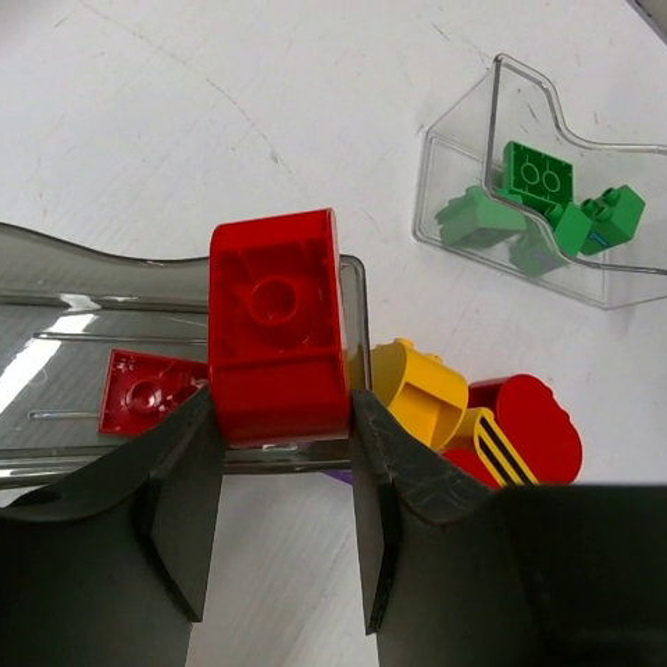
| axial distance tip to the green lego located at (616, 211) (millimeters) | 184 |
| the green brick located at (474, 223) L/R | right |
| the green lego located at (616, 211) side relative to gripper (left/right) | right |
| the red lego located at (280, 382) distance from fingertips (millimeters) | 22 |
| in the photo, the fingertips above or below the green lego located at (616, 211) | below |
